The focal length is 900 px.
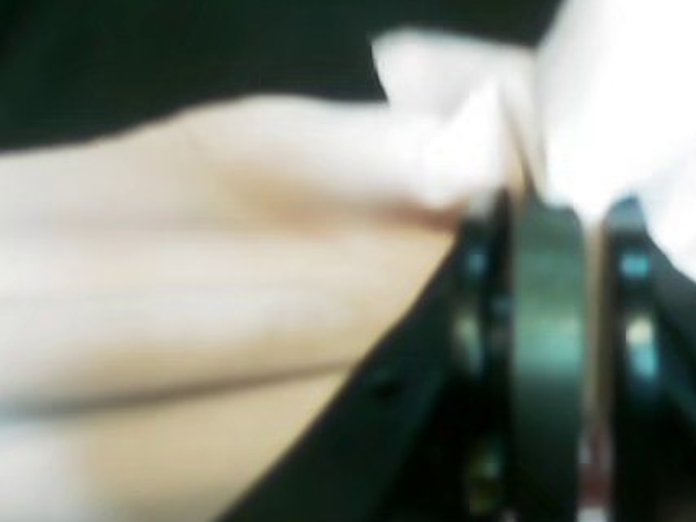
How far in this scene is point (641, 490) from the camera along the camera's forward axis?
0.087 m

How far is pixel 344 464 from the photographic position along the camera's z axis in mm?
75

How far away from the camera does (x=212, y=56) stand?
0.254m

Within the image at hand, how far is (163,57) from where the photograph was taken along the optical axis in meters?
0.256

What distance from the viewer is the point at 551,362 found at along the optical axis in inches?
3.49

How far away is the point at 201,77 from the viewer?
25.4 centimetres

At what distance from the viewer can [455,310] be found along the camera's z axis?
0.301 ft
